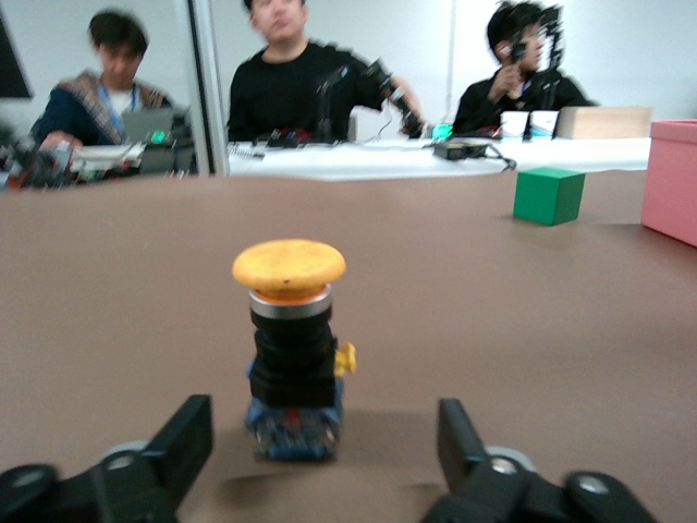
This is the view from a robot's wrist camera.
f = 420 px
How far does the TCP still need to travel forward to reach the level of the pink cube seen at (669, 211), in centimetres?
23.3 cm ahead.
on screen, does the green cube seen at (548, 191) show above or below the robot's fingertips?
In the image, the green cube seen at (548, 191) is above the robot's fingertips.
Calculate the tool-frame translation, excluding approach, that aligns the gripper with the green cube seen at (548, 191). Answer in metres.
You'd move 0.208 m right and 0.114 m up.
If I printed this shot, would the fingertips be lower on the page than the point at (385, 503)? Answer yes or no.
No.
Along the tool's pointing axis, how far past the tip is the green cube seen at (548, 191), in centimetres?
About 27.0 cm.
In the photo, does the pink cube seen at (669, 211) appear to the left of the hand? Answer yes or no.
no
